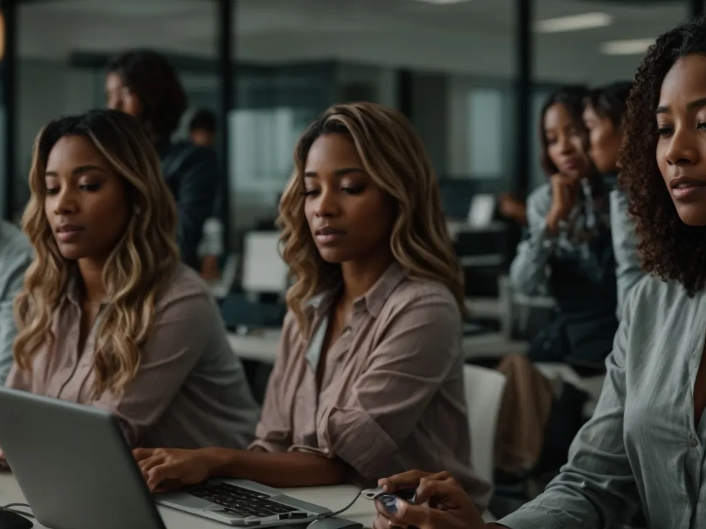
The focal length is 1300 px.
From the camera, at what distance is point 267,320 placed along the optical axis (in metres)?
4.88

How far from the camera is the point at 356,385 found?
7.34 feet

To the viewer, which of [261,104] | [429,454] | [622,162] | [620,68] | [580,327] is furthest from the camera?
[261,104]

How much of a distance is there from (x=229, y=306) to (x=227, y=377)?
2.35m

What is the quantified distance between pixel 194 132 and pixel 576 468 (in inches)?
260

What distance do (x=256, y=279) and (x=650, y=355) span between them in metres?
4.10

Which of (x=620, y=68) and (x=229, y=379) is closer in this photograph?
(x=229, y=379)

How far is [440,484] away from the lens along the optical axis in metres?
1.67

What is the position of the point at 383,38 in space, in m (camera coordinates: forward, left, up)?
(8.88, -0.21, 1.55)

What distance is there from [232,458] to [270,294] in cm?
399

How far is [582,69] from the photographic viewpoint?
25.2 feet

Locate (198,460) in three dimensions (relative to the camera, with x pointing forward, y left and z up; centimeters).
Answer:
(208, 25, -31)

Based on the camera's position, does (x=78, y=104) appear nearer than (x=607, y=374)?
No

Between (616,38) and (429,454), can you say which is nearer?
(429,454)

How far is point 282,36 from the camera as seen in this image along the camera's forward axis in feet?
30.1

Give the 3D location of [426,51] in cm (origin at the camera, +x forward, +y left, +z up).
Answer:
(871, -49, 143)

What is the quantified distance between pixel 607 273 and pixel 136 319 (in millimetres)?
1816

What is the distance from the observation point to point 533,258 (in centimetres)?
414

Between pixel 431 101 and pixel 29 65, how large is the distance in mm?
2930

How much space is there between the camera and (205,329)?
8.35 feet

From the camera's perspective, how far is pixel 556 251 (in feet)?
13.3

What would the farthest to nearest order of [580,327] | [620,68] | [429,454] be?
[620,68], [580,327], [429,454]

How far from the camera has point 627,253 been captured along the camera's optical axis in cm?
323
